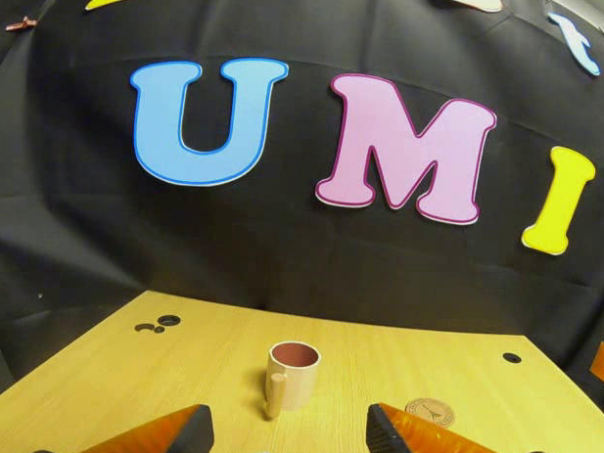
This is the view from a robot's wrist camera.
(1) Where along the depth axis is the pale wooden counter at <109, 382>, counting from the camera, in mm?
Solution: Close to 376 mm.
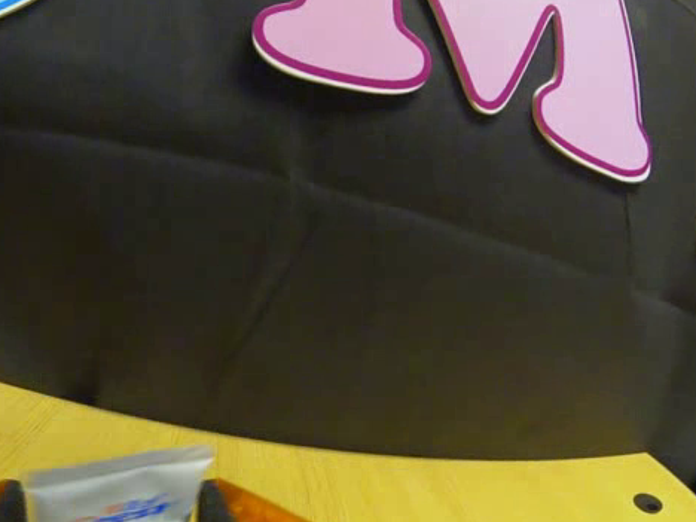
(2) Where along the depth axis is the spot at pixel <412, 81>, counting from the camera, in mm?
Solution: Close to 293 mm.
